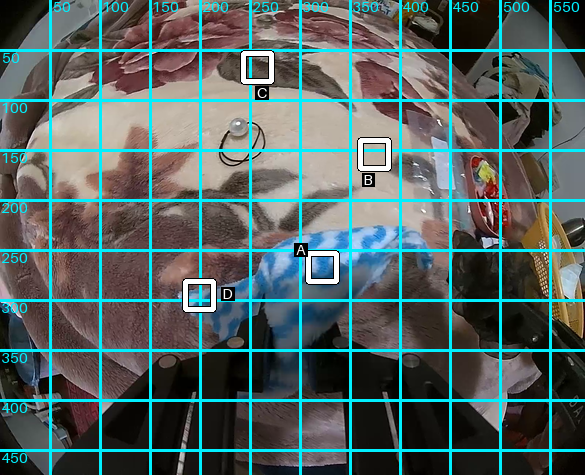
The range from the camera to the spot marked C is thirty-three centimetres.
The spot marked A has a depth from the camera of eight centimetres.
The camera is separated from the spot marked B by twenty-six centimetres.
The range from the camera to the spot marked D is twelve centimetres.
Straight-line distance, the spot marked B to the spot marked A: twenty-four centimetres.
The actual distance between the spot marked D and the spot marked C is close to forty-two centimetres.
